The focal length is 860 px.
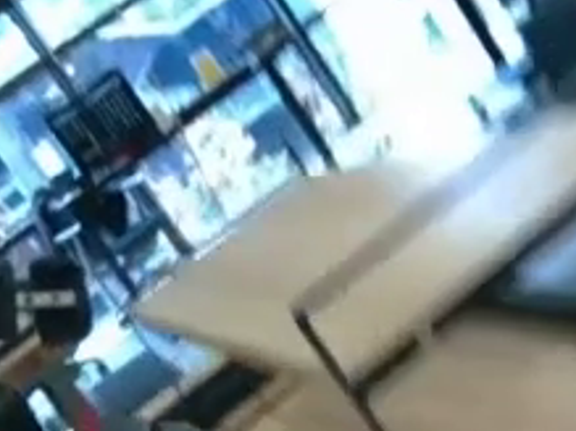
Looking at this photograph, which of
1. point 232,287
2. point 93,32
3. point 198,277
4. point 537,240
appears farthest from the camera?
point 93,32

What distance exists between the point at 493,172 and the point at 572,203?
0.300ft

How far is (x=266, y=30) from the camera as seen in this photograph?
4.509 meters

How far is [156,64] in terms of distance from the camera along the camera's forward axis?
174.47 inches

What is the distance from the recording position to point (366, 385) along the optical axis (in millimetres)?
341

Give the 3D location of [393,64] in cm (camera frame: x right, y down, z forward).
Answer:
(48.9, -74.3, 462.2)

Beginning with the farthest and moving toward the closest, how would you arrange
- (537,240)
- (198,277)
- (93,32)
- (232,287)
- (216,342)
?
(93,32) → (198,277) → (232,287) → (216,342) → (537,240)

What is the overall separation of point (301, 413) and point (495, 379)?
0.569ft

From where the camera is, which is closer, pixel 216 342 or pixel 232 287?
pixel 216 342

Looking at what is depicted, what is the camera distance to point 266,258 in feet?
1.881

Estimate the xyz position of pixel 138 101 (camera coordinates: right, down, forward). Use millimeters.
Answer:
(-776, -587, 4434)

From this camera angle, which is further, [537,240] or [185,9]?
[185,9]

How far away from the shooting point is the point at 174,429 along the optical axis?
100 mm

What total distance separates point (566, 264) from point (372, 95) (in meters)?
4.008

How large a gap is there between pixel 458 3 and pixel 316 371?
13.841 ft

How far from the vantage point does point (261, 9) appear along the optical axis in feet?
14.742

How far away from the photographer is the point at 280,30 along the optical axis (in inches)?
177.92

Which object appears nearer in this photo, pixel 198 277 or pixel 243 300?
pixel 243 300

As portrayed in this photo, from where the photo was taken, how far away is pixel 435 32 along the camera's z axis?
4.600 m

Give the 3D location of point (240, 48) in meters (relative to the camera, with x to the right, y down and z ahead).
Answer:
(-0.261, -0.836, 4.501)

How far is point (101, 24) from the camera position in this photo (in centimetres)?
435.2

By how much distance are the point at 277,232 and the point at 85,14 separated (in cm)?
398.2

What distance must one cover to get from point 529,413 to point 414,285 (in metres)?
0.197
